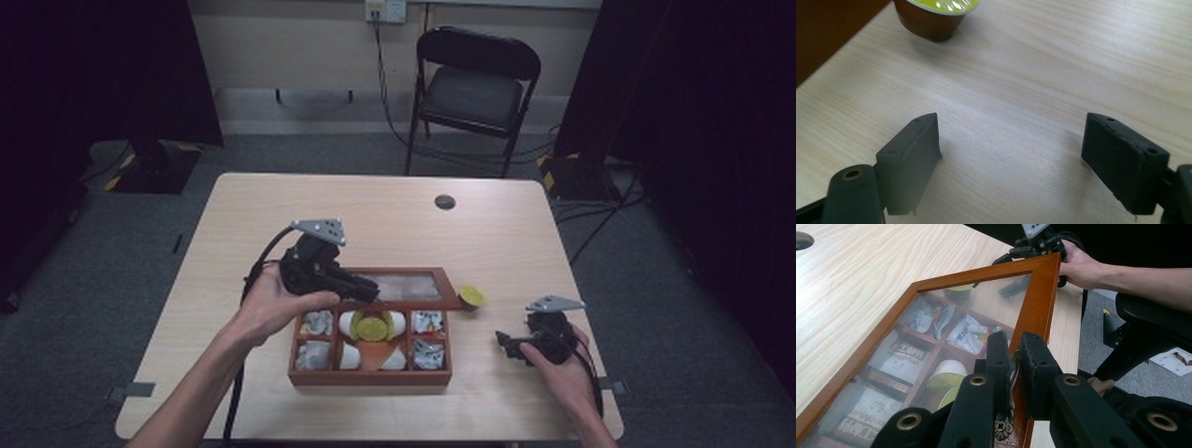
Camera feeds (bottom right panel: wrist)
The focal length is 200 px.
(1) Camera distance of the lid @ [1038, 298]? Answer in inches. Roughly is fine.
Solution: 7
(2) For the log: distance between the lid @ [1038, 298] and the point at [1063, 320]? Answer in inches. Roughly is fine.
Solution: 10
(3) As seen in the photo, which lies farther from the camera: the point at [1161, 357] or the point at [1063, 320]?
Solution: point at [1161, 357]
(4) How far does the camera sit from the point at [857, 235]? Answer in inches. Roughly is fine.
Solution: 15
